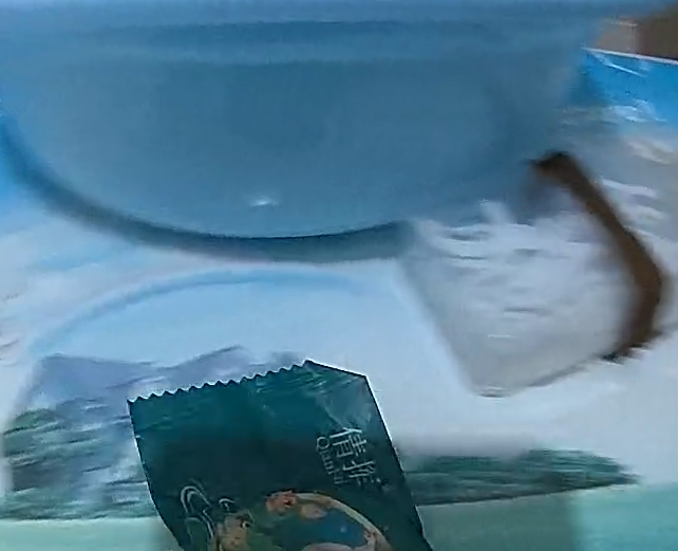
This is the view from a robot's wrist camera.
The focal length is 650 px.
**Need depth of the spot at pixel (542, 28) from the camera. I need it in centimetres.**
12.4 centimetres

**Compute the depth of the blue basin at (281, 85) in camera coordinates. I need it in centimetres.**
12.8 centimetres

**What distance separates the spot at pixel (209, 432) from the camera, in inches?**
5.1 inches

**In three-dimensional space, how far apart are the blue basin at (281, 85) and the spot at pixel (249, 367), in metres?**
0.069 metres

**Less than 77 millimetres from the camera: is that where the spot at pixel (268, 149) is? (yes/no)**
No

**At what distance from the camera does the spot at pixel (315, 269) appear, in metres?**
0.183 metres

